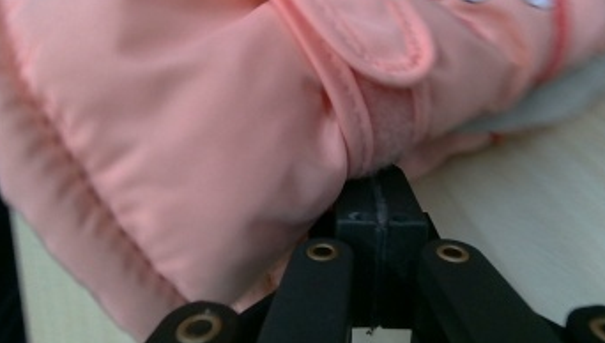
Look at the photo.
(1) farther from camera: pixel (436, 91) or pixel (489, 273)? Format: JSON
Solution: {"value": "pixel (436, 91)"}
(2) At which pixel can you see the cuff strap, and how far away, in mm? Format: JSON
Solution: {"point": [375, 126], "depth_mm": 85}
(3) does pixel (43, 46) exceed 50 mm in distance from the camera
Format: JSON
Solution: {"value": true}
